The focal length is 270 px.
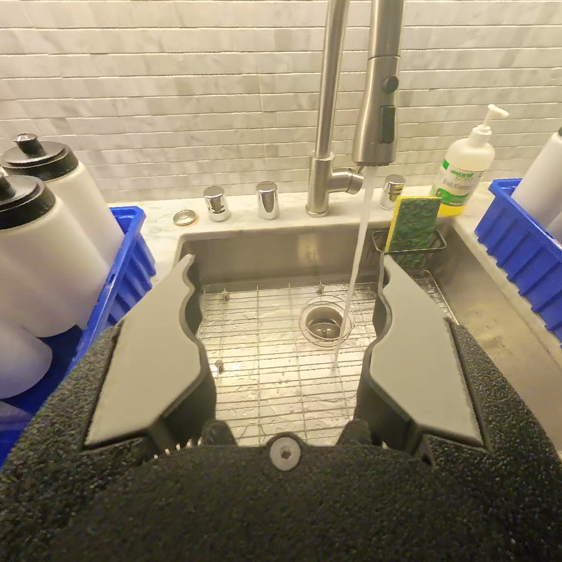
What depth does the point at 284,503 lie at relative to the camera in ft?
0.148

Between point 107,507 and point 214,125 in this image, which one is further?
point 214,125

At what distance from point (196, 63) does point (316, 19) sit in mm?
196

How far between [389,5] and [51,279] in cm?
40.4

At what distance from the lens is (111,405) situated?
6.6cm

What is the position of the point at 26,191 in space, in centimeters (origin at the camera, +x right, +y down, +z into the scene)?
(-23.0, -8.1, 25.8)

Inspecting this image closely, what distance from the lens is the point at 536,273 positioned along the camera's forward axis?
1.266 ft

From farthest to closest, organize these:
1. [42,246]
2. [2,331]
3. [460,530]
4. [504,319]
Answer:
[504,319] → [2,331] → [42,246] → [460,530]

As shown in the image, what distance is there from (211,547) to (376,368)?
5.1 centimetres

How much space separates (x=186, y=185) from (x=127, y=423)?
605 mm

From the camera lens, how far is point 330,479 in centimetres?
4.8

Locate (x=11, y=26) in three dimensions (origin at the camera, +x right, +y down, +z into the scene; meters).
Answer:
(-0.370, -0.352, 0.396)

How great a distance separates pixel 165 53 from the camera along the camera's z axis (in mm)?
425

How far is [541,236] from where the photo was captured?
1.187 feet

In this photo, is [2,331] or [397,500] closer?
[397,500]

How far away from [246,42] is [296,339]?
525 mm

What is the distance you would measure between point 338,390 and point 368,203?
36.0 cm

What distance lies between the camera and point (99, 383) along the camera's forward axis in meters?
0.071

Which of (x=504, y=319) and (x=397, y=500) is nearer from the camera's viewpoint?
(x=397, y=500)

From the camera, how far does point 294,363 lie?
53.8cm

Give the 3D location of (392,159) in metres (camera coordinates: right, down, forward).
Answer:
(0.111, -0.117, 0.256)

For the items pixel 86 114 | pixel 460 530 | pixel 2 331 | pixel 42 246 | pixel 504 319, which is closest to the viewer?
pixel 460 530

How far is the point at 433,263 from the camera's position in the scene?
64.2 centimetres
